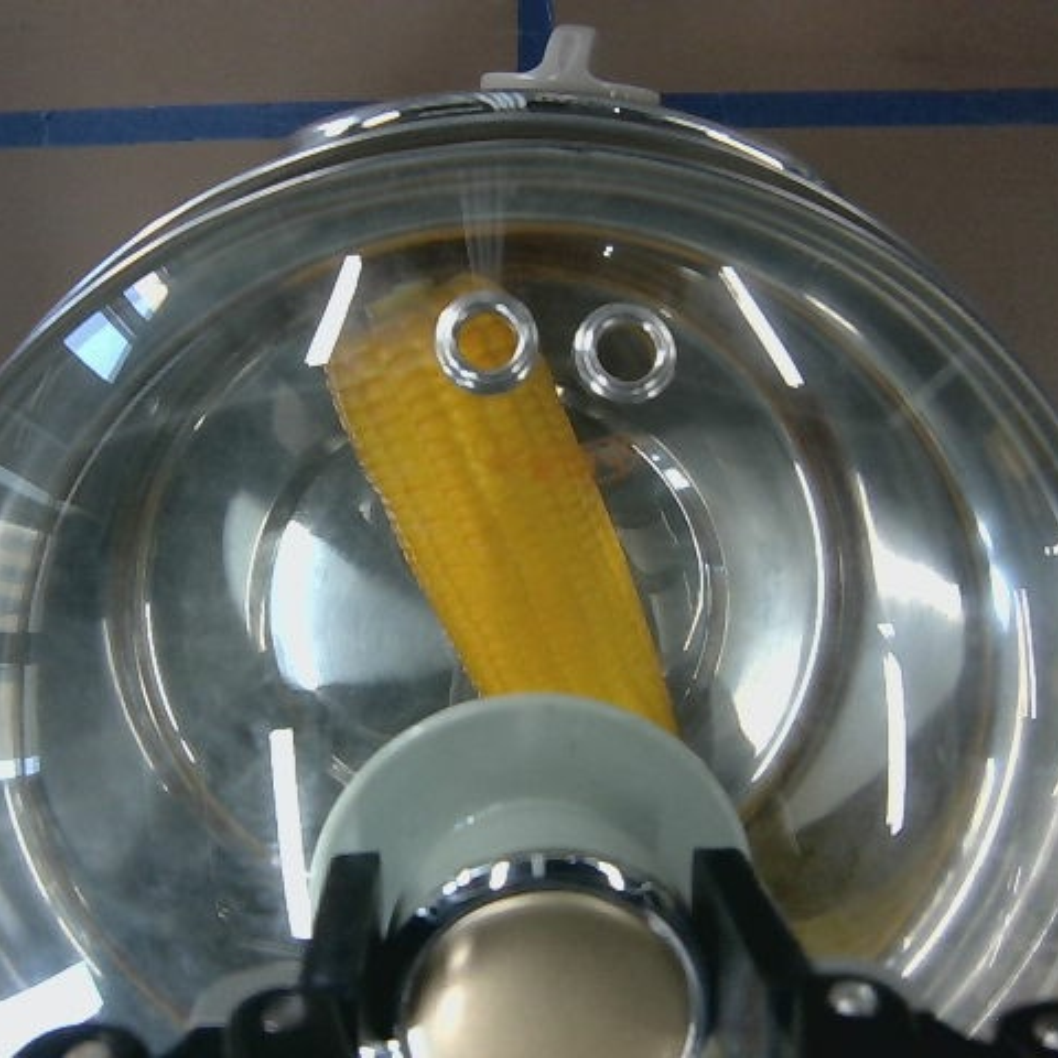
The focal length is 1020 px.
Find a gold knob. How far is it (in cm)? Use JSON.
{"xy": [554, 979], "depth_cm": 13.3}
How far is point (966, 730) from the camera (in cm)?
22.3
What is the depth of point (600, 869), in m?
0.138
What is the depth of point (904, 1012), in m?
0.109
